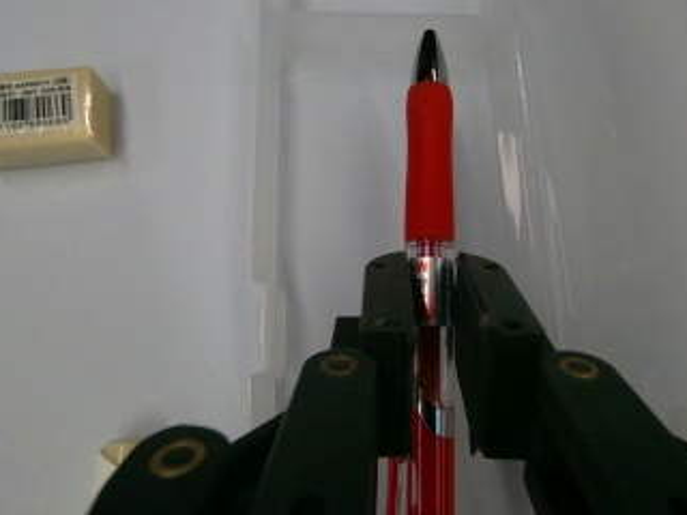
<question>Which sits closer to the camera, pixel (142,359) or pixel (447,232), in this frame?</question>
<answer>It's pixel (447,232).</answer>
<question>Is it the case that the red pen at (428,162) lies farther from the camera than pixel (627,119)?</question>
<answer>No.</answer>
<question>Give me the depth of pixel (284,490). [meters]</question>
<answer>0.047 m, roughly.</answer>
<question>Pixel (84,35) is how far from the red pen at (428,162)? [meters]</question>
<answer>My estimate is 0.123 m.</answer>
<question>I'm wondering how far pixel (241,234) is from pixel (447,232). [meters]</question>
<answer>They're about 0.066 m apart.</answer>
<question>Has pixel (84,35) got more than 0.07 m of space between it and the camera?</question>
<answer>Yes.</answer>
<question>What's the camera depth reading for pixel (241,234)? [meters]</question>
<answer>0.134 m from the camera.</answer>
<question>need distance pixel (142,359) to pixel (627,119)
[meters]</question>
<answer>0.161 m</answer>
